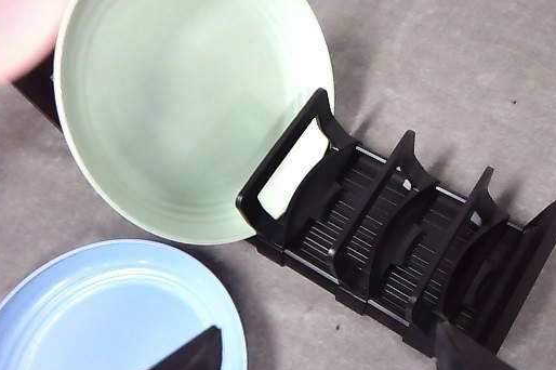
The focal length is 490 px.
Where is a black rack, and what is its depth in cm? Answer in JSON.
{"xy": [415, 254], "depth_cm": 35.9}
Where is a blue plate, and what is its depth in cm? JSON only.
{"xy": [105, 311], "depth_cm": 36.8}
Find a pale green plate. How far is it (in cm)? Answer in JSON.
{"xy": [189, 63], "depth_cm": 33.2}
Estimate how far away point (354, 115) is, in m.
0.422
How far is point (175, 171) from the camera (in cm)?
33.5
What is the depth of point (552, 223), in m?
0.290
